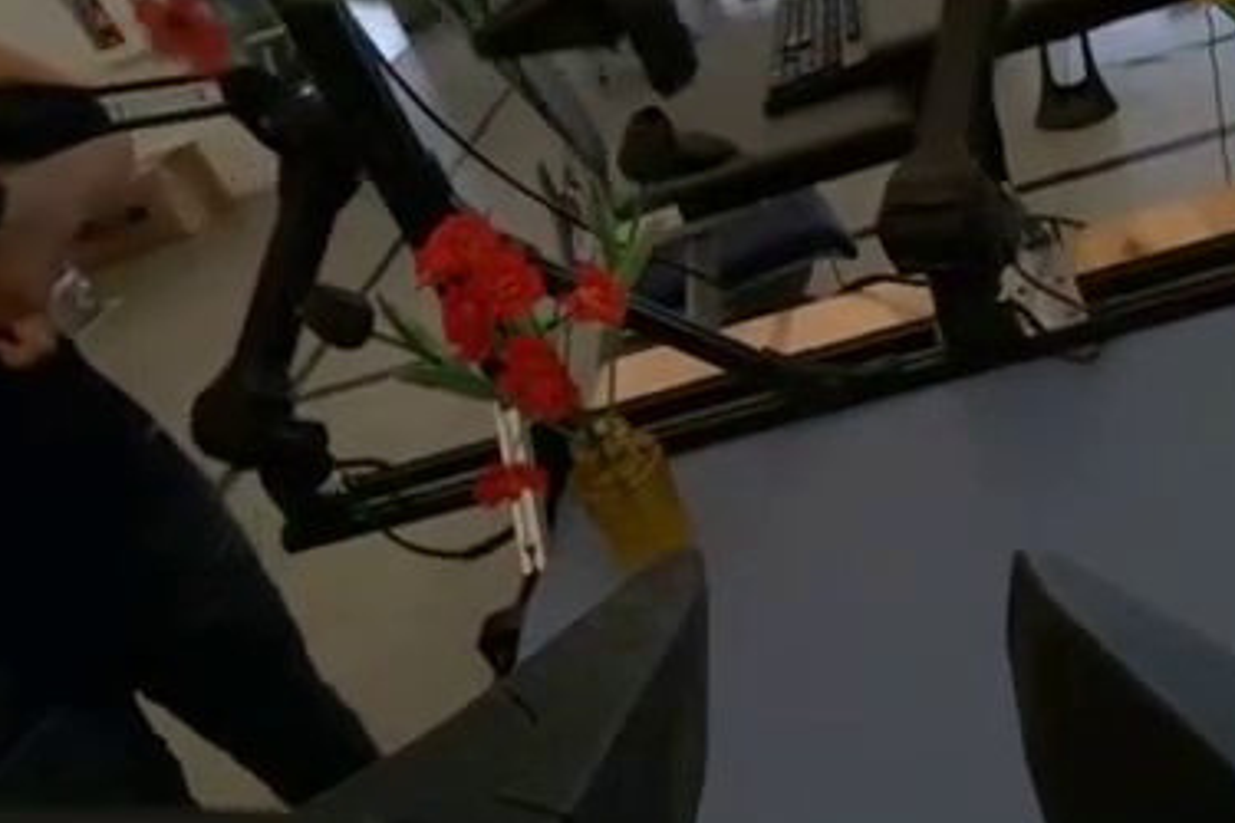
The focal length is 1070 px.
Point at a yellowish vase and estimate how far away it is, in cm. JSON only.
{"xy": [620, 465], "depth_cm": 75.7}
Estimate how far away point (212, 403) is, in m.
0.884
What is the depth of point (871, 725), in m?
0.601
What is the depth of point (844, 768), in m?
0.582
